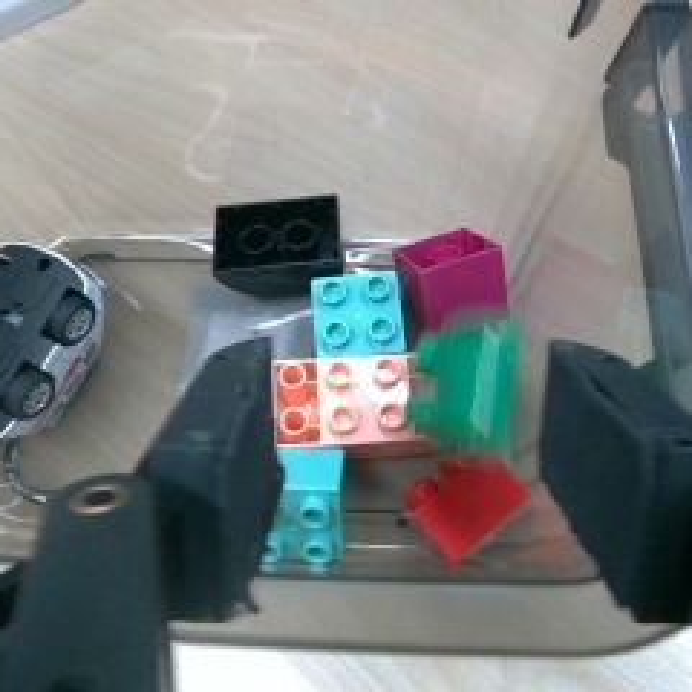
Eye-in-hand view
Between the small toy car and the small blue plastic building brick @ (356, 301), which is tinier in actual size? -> the small blue plastic building brick
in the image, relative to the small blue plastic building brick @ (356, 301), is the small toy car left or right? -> left
